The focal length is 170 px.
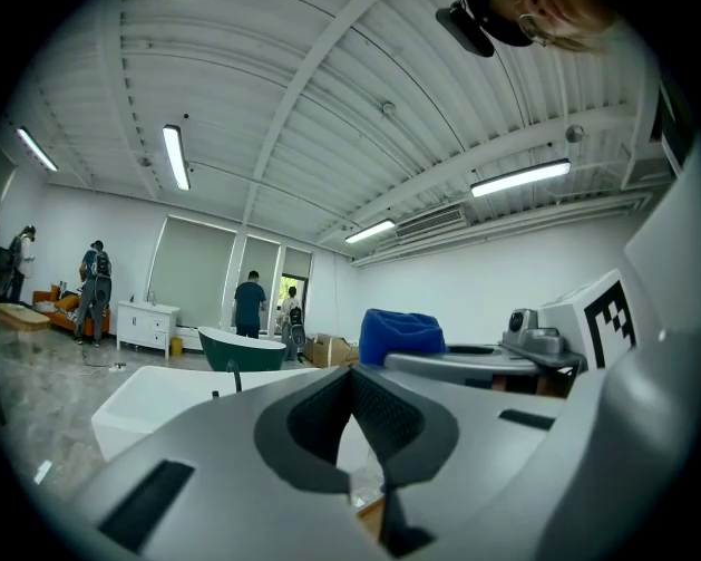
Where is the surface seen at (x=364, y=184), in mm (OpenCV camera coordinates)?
(210, -1389, 2252)

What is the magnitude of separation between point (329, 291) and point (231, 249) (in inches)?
97.64

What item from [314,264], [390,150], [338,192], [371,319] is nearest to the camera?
[371,319]

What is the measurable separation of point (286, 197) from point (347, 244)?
1.920m

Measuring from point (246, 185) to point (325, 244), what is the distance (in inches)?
90.30

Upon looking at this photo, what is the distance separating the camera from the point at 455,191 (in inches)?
82.06

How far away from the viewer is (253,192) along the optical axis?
87.03 inches

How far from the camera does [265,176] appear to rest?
6.842ft

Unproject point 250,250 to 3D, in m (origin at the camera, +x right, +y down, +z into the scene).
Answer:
(-2.172, -0.657, 3.324)

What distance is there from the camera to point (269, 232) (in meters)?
3.569

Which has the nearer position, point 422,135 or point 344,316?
point 422,135

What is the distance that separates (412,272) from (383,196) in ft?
6.055

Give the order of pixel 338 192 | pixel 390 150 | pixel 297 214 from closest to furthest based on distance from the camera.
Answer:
pixel 390 150, pixel 338 192, pixel 297 214

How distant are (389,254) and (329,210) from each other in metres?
1.730

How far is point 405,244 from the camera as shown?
131.66 inches

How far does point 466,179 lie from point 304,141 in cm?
209.4

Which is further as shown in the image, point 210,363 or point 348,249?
point 348,249

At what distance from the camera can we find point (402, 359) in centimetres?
10.7

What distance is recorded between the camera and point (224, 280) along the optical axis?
2.955 metres

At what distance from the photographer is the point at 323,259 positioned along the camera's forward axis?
4.303 metres

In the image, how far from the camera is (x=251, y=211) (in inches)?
115.46

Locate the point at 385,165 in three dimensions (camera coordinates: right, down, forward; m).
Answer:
(0.436, -1.452, 1.877)

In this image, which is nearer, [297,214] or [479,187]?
[479,187]
